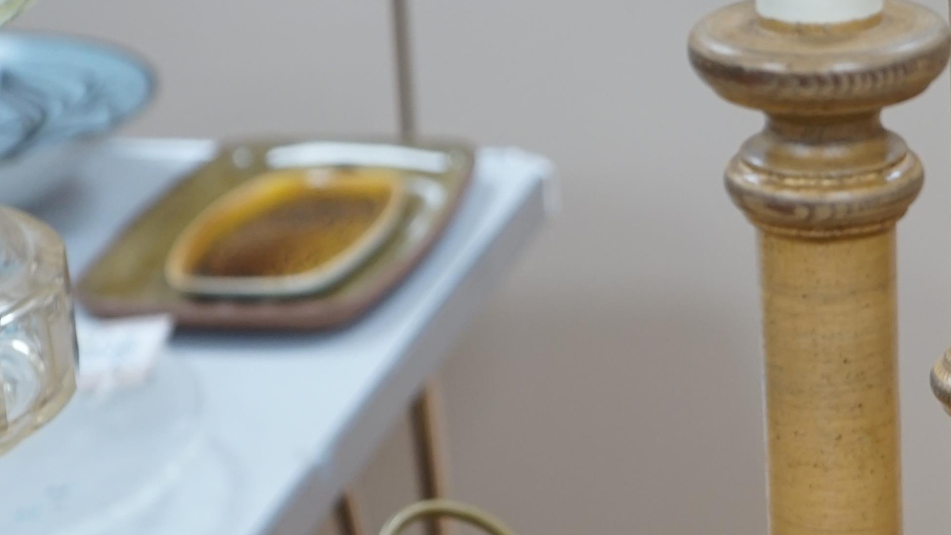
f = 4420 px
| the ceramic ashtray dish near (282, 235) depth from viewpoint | 199.6 centimeters. |
